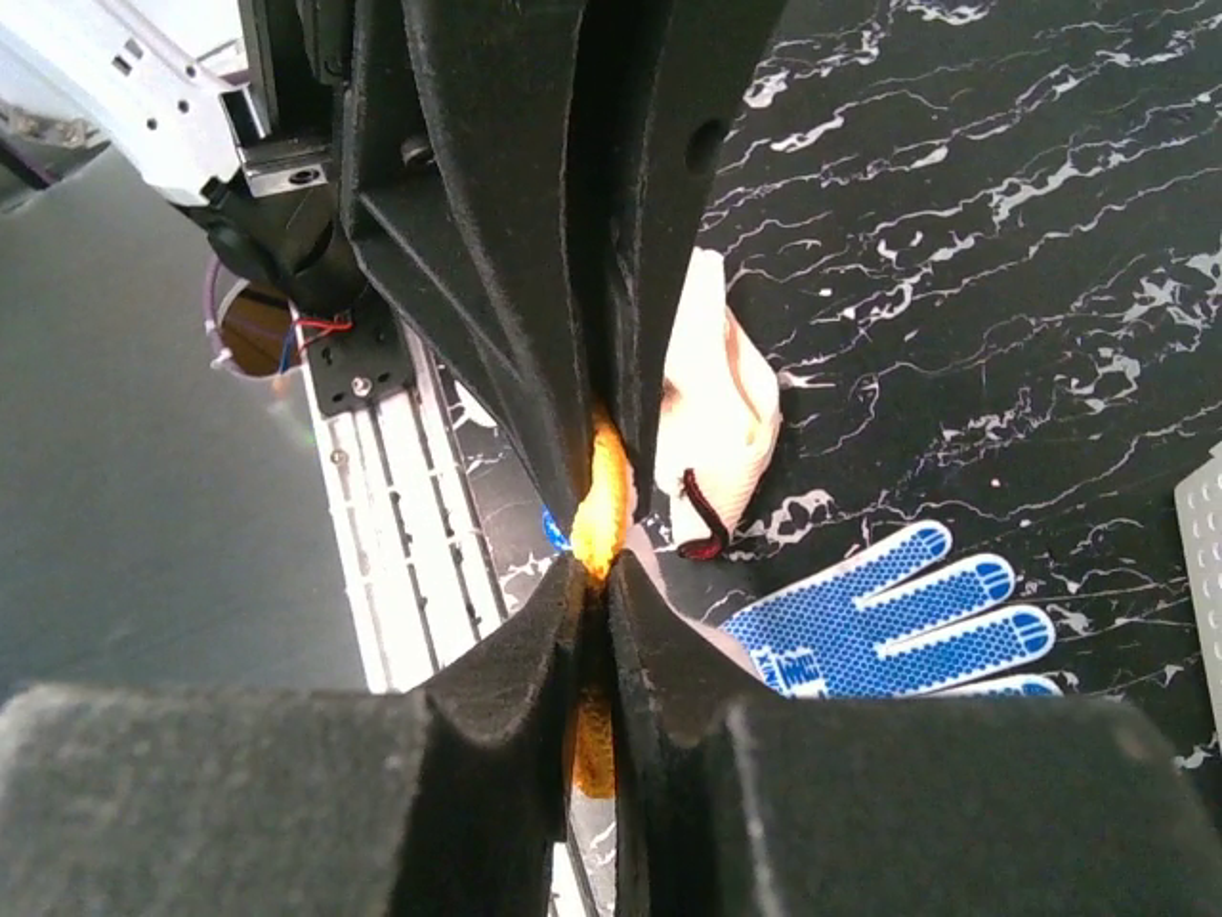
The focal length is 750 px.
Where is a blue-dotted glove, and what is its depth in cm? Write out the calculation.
Pixel: (850, 631)
Endpoints: (739, 611), (1035, 607)
Apparent span = √((1035 - 739)² + (611 - 607)²) = 296 px
Physical span ≈ 15.4 cm
Distance from the camera = focal length × physical span / apparent span = 750 × 15.4 / 296 = 39.0 cm
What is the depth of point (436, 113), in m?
0.089
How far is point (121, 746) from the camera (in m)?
0.031
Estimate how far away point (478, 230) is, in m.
0.103
